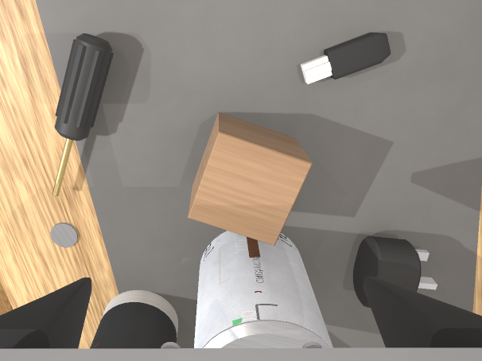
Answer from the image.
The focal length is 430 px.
Prompt: Given the gripper's current pointing direction, how far ahead of the fingertips is the screwdriver at [81, 94]?
Response: 0.124 m.

Prompt: Give me the fingertip distance to the coin at [64, 234].
Response: 0.189 m.

Prompt: Identify whether the end effector should move up or down in the wrist image to point at the plug at [347, 57].
Response: Up.

Prompt: how far r the fingers from the plug at [390, 265]
Response: 0.157 m.

